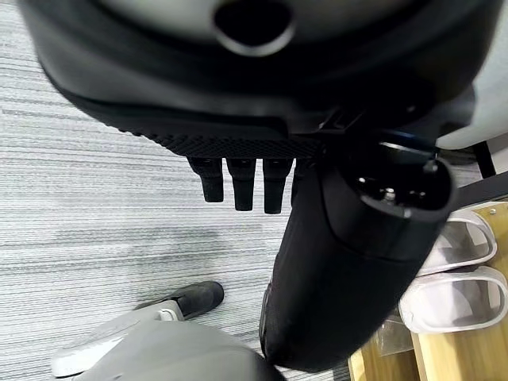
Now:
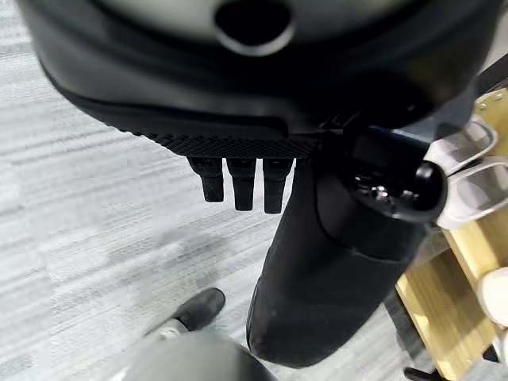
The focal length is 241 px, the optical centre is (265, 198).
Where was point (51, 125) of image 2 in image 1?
hidden
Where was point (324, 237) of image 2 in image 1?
on the gripper
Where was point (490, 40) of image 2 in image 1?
on the gripper
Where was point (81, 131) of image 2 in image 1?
hidden
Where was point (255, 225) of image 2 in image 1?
[220, 246]
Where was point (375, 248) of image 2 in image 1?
on the gripper
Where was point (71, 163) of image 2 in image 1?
[58, 124]
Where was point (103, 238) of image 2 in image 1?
[59, 209]
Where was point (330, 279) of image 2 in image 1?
on the gripper
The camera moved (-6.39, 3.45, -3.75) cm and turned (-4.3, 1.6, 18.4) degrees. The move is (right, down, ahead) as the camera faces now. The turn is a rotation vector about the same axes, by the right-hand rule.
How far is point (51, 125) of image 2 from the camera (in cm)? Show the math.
In image 1: hidden, so can't triangulate
Depth by eye: about 53.8 cm
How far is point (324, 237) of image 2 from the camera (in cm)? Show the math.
In image 1: it moves with the camera, so can't triangulate
Depth by eye: about 6.8 cm
